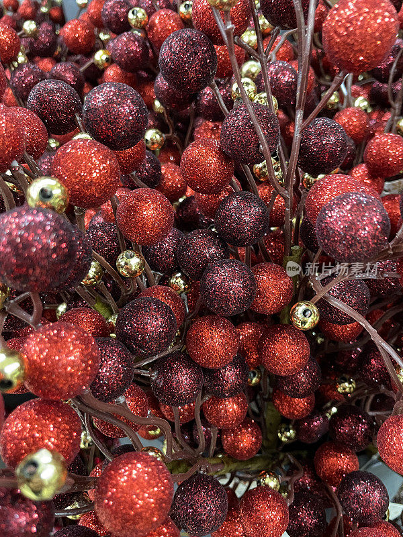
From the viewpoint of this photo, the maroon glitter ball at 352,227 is 180 mm away.
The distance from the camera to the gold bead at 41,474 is 142 mm.
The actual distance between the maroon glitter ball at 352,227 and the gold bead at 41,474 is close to 112 mm.
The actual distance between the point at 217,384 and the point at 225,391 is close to 4 mm.
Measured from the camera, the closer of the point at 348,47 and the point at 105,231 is the point at 348,47.
